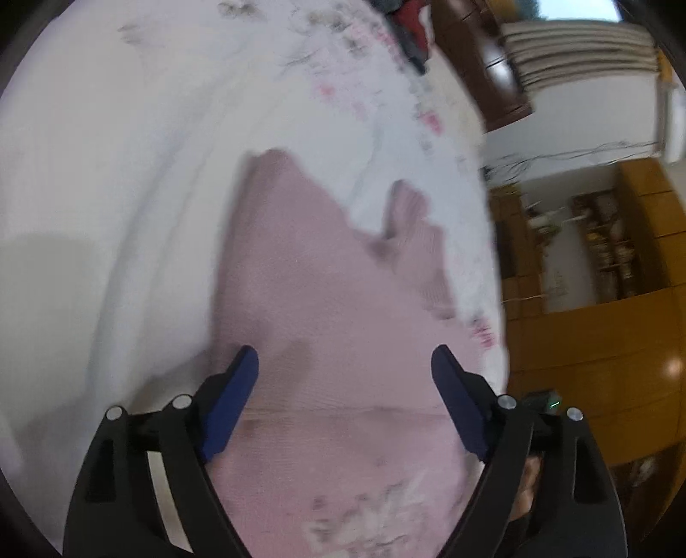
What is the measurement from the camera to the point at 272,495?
109 mm

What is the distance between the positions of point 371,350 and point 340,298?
0.167 ft

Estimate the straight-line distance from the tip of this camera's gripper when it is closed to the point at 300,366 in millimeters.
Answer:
32

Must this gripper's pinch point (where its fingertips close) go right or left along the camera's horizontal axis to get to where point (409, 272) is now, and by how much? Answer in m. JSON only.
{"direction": "right", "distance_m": 0.077}

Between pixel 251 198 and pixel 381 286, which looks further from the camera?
pixel 381 286

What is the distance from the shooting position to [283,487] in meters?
0.116

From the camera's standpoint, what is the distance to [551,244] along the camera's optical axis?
2013 mm

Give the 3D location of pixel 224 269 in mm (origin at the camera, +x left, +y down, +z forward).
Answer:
(58, -7, 120)

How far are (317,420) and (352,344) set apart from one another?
0.061m

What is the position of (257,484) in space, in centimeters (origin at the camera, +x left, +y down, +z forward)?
(4.6, 10.6, 10.5)

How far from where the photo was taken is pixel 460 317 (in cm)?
42.5

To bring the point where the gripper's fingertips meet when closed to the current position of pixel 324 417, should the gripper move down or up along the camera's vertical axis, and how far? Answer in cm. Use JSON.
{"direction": "down", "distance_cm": 5.0}

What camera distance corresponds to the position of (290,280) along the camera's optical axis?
0.503ft

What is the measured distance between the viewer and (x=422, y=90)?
23.76 inches

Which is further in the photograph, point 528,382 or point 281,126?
point 528,382

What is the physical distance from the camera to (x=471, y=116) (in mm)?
1125

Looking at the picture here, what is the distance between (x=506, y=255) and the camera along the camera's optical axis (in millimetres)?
1785

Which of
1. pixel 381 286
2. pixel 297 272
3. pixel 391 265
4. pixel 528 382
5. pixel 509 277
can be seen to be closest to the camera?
pixel 297 272

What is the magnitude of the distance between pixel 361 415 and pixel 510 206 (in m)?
2.349

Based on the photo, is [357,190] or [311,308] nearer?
[311,308]

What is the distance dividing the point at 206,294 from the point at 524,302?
199.6 centimetres

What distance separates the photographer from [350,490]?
15.5 centimetres

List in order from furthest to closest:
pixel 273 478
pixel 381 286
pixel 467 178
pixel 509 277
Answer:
pixel 509 277
pixel 467 178
pixel 381 286
pixel 273 478

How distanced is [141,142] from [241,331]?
0.359 feet

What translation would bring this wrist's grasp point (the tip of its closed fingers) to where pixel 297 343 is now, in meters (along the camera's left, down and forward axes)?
(0.026, -0.001, 0.018)

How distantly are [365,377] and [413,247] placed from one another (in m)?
0.193

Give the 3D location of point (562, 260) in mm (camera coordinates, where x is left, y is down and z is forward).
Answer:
(-2109, -230, 1895)
